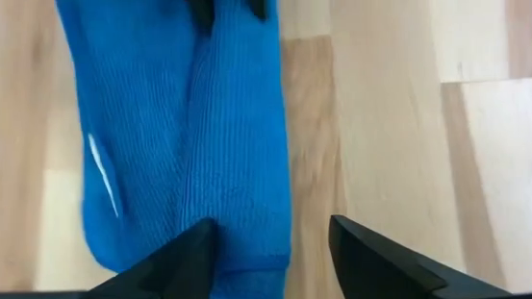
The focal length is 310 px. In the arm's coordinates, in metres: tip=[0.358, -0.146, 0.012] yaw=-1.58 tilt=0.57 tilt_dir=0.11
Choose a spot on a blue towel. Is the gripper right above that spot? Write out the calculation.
Blue towel: pixel (179, 87)
Spot straight below the gripper: (270, 230)
Offset right in the image ≈ -0.037 m
Offset up in the image ≈ 0.060 m
Image right, in the arm's axes = (cos(yaw), sin(yaw)) = (cos(-1.58), sin(-1.58)) = (-0.009, -1.000)
Image up, in the arm's axes = (-sin(yaw), cos(yaw)) = (1.000, -0.009)
Move = offset right × image right + offset up × image up = -0.037 × (-0.009, -1.000) + 0.060 × (1.000, -0.009) = (0.060, 0.036) m
Goal = tip + move = (0.358, -0.146) + (0.060, 0.036) = (0.418, -0.110) m
Distance to move = √(0.060² + 0.036²) = 0.070 m
Lined up (within 0.02 m)? 0.070 ≥ 0.02, so no
